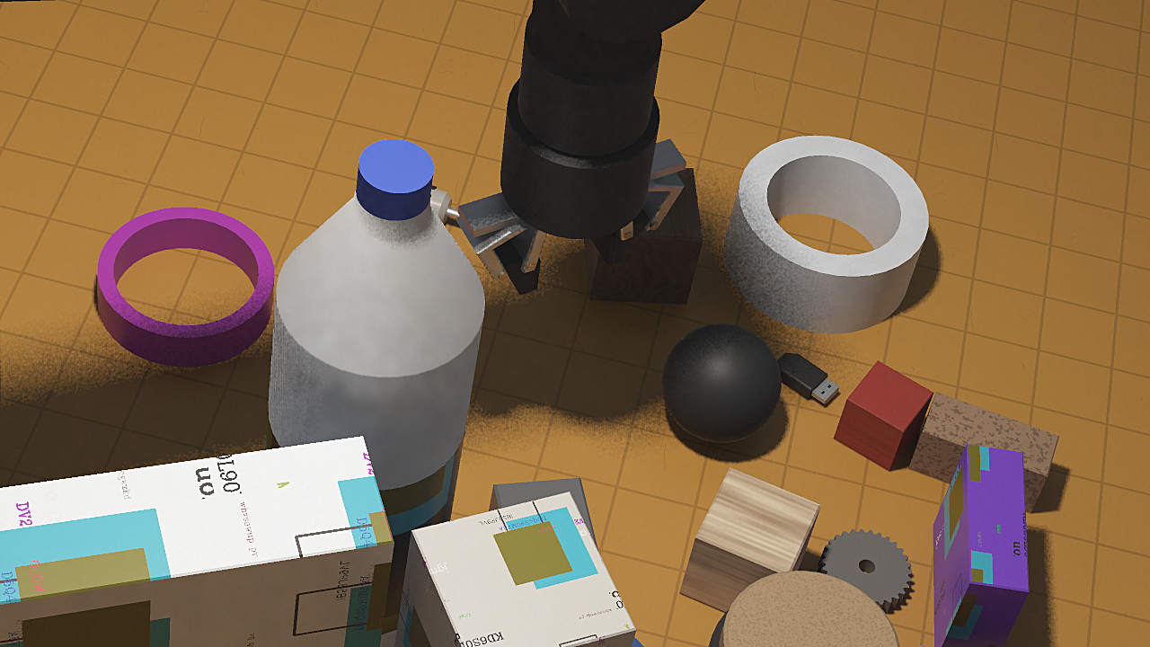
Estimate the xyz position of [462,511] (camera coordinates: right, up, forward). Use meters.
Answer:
(-0.057, -0.096, 1.270)

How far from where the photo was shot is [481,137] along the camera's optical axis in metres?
1.449

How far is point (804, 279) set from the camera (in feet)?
4.445

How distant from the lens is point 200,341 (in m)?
1.294

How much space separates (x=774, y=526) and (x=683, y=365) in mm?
107

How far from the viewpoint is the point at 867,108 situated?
1510mm

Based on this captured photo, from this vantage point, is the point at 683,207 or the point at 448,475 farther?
the point at 683,207

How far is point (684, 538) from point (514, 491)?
0.340ft

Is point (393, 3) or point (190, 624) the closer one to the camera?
point (190, 624)

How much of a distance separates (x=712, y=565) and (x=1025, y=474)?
0.612 feet

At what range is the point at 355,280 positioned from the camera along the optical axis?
1.007 m

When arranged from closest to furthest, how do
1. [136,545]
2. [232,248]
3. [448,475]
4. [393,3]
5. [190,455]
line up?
[136,545]
[448,475]
[190,455]
[232,248]
[393,3]

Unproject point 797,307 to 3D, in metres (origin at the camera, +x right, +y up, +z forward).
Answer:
(0.122, 0.009, 1.372)

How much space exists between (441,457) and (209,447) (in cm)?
23.0

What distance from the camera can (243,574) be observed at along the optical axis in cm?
97.9

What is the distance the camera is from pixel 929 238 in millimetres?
1444

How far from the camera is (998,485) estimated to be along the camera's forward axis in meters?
1.237

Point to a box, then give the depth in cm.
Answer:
(980,550), 120.9 cm
